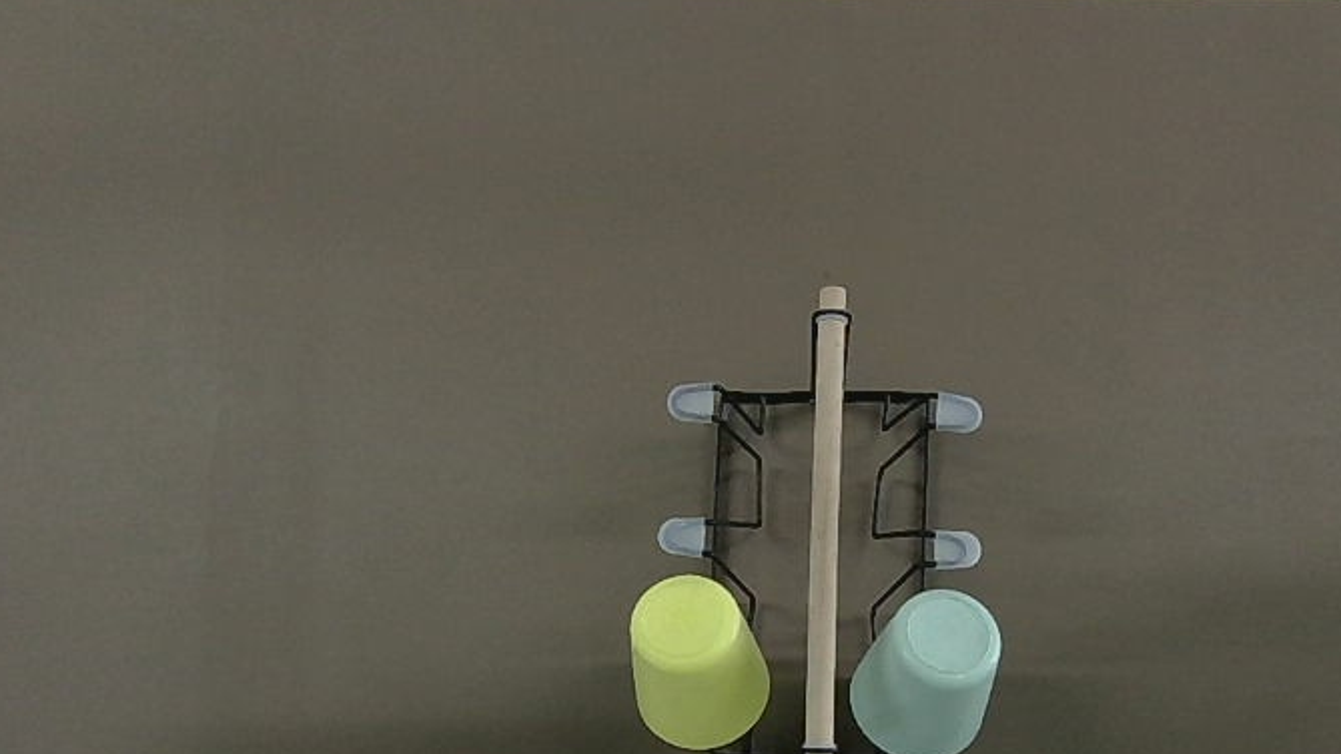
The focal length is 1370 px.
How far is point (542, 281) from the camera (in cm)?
88.1
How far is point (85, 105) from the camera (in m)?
0.889
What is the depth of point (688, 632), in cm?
70.3
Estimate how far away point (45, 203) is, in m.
0.884
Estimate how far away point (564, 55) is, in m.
0.894
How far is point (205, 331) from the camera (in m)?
0.875
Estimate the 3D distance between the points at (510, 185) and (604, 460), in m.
0.190
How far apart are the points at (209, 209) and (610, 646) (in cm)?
38.3
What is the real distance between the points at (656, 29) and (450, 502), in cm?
33.4
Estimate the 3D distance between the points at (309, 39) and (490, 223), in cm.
17.1
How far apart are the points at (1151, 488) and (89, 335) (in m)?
0.683
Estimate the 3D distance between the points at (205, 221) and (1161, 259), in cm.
61.4
